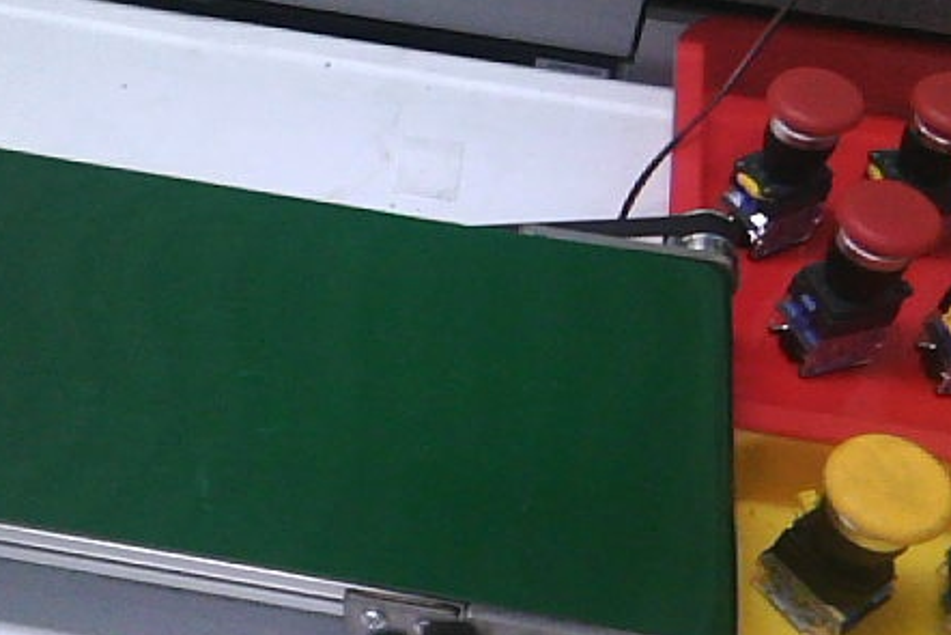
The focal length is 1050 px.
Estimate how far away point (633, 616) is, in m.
0.294
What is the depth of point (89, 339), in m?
0.343
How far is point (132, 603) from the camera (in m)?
0.365
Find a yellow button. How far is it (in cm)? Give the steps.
Location: (889, 494)
Edge pixels: (832, 508), (944, 470)
Size in the image = √((944 − 832)² + (508 − 470)²) = 118 px
Real size ≈ 3.7 cm
Depth = focal length × real size ÷ size in the image = 1050 × 3.7 ÷ 118 = 32.9 cm
